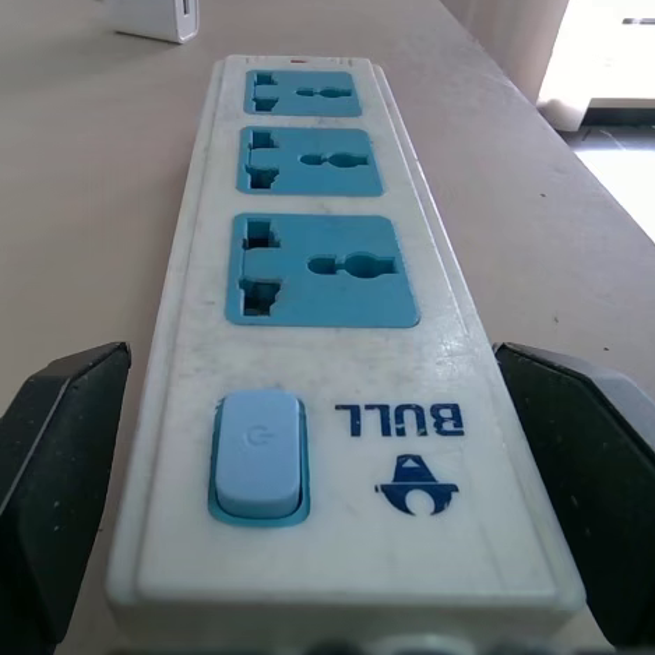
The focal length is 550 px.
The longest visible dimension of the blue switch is 1.9cm.
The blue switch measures 1.2cm across.
